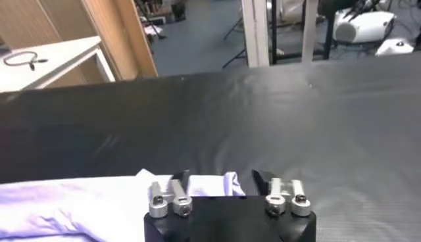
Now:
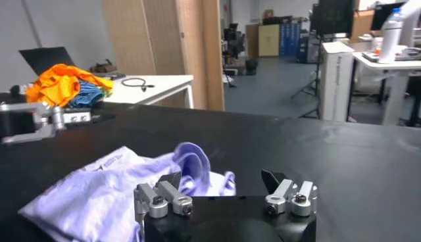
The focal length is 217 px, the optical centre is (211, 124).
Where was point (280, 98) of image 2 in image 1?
[213, 42]
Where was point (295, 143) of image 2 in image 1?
[198, 109]
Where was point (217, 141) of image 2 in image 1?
[111, 126]
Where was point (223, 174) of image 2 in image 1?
[113, 172]
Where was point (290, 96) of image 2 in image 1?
[222, 38]
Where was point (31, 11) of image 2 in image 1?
out of view
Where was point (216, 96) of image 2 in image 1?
[142, 54]
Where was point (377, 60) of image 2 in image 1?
out of view
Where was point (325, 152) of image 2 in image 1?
[227, 114]
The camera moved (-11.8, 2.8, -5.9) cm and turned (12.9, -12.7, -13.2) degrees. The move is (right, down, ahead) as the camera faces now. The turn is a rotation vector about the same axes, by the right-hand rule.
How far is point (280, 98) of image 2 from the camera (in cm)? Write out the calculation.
Same point in image 1: (213, 42)
Lens distortion: small
With the camera's turn undone = (213, 42) rotated by (-12.9, 12.7, 13.2) degrees = (273, 100)
Parallax in x = 273 − 280 = -7 px, too small to triangulate
Depth ≈ 315.6 cm
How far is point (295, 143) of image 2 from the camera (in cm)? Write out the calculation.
Same point in image 1: (198, 109)
Lens distortion: small
With the camera's turn undone = (198, 109) rotated by (-12.9, 12.7, 13.2) degrees = (244, 161)
Parallax in x = 244 − 295 = -51 px
Pixels from centre = 244 − 211 = 33 px
Depth = (focal length × move right − pixels from centre × move ahead) ÷ parallax = (217 × (-11.8) − 33 × (-5.9)) ÷ (-51) = (-2560.6 − (-194.7)) ÷ (-51) = -2365.9 ÷ (-51) = 46.4 cm
